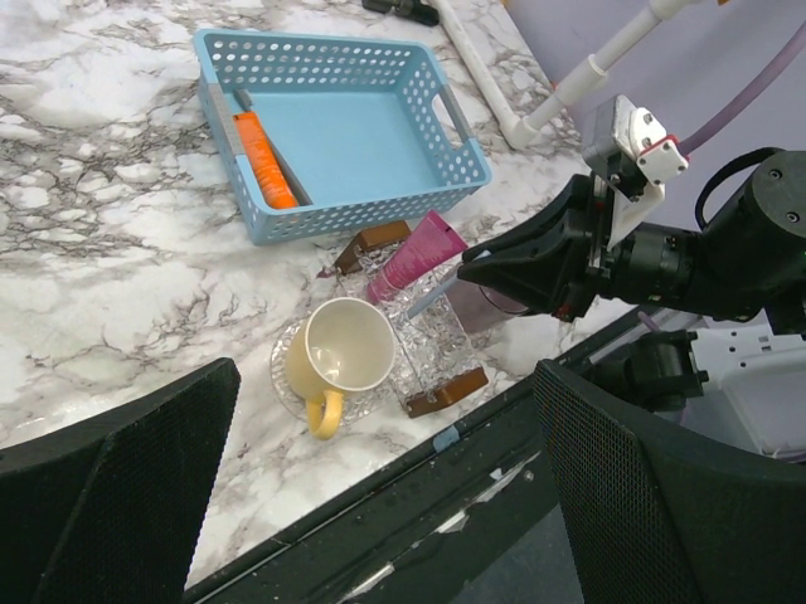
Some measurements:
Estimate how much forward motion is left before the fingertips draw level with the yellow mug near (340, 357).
197 millimeters
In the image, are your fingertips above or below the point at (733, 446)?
Above
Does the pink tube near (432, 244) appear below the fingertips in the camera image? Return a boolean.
False
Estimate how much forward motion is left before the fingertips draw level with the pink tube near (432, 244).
244 millimeters
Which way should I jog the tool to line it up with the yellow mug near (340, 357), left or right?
Left
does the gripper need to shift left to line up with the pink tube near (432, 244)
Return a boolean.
False
